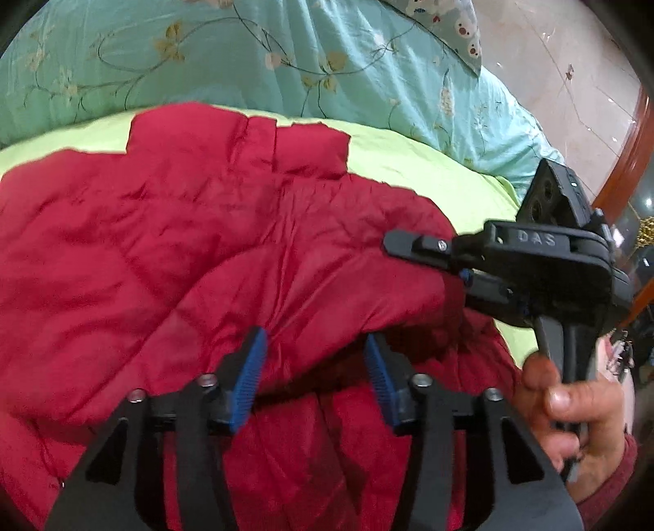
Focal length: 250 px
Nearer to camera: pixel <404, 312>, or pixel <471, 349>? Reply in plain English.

I'd say pixel <404, 312>.

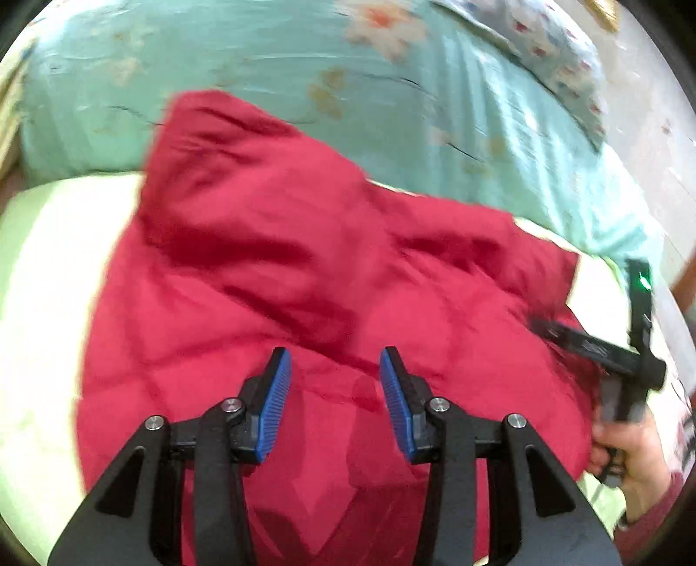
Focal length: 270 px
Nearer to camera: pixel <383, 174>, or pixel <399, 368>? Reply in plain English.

I'd say pixel <399, 368>.

